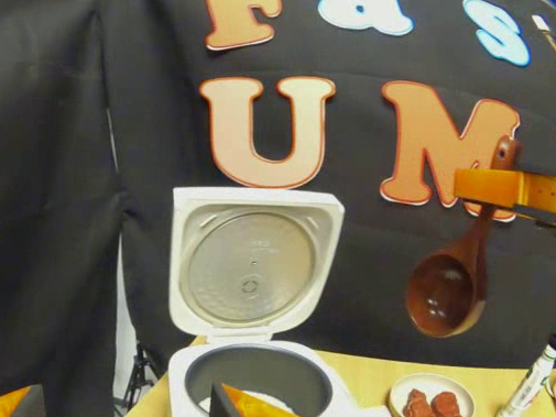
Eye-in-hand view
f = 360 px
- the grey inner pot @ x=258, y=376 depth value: 526 mm
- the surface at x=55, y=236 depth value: 697 mm
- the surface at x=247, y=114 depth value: 854 mm
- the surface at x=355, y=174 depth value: 793 mm
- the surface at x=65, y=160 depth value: 731 mm
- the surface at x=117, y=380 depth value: 1111 mm
